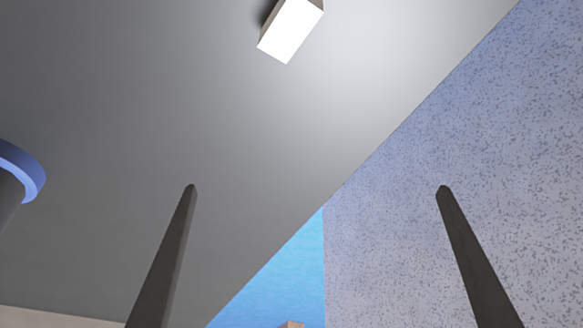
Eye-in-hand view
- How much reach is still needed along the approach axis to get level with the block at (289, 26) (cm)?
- ~11.3 centimetres
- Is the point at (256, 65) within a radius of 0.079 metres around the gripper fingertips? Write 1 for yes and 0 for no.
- 0
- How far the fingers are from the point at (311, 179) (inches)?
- ~8.3 inches
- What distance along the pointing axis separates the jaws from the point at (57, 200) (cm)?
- ~13.8 centimetres
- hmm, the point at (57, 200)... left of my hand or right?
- Left
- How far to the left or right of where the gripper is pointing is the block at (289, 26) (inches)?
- 0.4 inches to the left
